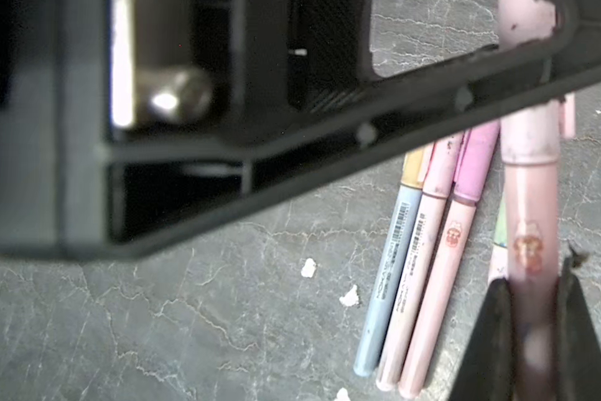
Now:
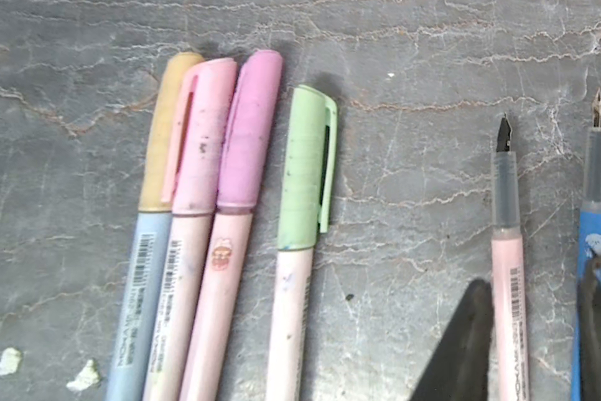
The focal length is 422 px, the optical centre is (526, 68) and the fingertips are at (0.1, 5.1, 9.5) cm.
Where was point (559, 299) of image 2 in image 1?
out of view
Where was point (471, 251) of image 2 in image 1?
out of view
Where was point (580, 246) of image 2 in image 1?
out of view
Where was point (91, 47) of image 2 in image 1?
[380, 50]
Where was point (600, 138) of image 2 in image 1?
out of view
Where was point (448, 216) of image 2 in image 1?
out of view
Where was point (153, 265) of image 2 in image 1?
[406, 228]
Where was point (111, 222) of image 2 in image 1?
[379, 185]
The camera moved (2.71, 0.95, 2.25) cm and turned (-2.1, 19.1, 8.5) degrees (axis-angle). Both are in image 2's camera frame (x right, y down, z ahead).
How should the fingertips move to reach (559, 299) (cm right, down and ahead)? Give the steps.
Same point in image 1: out of view, so can't triangulate
Depth by eye ≈ 16.5 cm
Right of the camera ≈ 1.3 cm
Down from the camera ≈ 8.5 cm
From the fingertips = (right, down, depth) − fingertips = (1.3, 8.5, 16.5) − (0.1, 5.1, 9.5) = (1.2, 3.4, 7.0) cm
Between the fingers? no
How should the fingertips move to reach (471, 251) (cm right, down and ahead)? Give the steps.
Same point in image 1: out of view, so can't triangulate
Depth by eye ≈ 16.8 cm
Right of the camera ≈ -2.2 cm
Down from the camera ≈ 6.8 cm
From the fingertips = (right, down, depth) − fingertips = (-2.2, 6.8, 16.8) − (0.1, 5.1, 9.5) = (-2.3, 1.7, 7.3) cm
Between the fingers? no
